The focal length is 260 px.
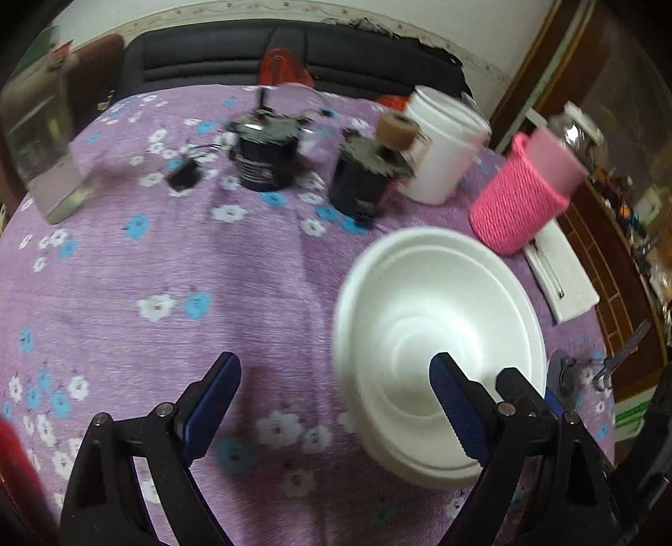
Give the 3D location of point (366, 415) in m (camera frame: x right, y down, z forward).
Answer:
(0.013, 0.054, 0.094)

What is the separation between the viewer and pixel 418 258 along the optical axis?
149mm

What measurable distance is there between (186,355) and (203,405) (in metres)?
0.072

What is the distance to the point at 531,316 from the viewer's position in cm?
14.2

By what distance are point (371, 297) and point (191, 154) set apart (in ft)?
0.776

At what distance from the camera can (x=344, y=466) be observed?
122 mm

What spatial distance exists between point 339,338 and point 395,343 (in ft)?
0.232

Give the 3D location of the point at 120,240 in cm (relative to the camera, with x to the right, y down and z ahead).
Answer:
(-17.5, -3.4, 15.4)

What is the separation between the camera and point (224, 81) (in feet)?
2.588

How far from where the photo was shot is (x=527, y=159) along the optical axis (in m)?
0.167

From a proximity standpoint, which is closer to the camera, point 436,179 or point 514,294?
point 514,294

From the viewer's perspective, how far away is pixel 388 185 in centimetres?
18.9

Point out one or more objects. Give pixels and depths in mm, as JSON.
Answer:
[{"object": "purple flowered tablecloth", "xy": [168, 261], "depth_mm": 157}]

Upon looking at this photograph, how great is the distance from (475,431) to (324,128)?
33.3 cm

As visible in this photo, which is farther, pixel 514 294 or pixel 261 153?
pixel 261 153

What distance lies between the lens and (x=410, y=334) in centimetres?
16.8

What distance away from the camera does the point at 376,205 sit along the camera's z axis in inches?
8.02

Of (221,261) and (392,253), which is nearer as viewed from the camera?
(392,253)
